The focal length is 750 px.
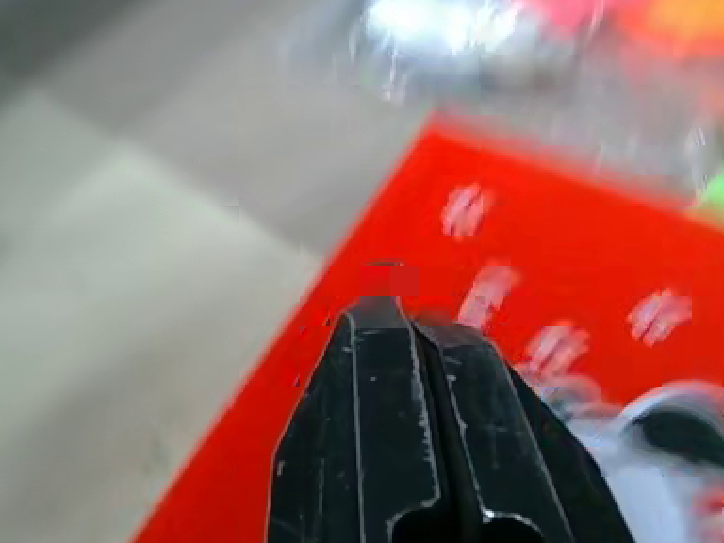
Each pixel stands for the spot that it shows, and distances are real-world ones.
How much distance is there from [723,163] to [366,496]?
0.352 metres

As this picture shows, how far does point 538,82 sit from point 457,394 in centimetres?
34.6

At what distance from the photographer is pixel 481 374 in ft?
0.251

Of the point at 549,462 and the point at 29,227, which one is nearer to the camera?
the point at 549,462

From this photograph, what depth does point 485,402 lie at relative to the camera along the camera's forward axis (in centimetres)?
7.3

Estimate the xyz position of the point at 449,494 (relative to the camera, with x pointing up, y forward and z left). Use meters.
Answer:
(-0.019, 0.063, -0.007)

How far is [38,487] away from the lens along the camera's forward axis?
24.5 centimetres

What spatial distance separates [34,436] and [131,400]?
0.114 feet

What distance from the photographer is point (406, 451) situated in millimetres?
65

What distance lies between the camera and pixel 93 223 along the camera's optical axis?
0.341 m

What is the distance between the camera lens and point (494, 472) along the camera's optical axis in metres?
0.065

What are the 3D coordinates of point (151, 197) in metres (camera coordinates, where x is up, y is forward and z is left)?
(0.036, 0.356, 0.101)

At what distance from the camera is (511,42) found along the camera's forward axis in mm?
390

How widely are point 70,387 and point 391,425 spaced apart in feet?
0.777

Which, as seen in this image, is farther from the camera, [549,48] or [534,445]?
[549,48]

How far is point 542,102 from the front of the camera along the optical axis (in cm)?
39.1

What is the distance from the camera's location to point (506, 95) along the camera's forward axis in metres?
0.392

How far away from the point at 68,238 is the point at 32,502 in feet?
0.431

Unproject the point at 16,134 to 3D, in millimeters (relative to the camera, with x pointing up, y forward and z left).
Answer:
(71, 384, 180)
